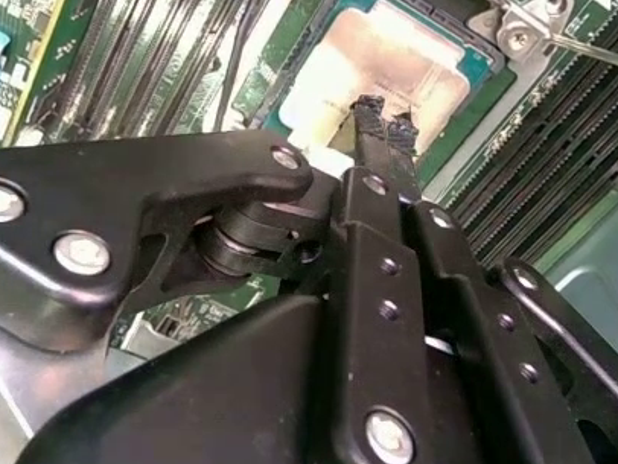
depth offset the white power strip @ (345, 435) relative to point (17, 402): White power strip not visible
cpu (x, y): (393, 55)
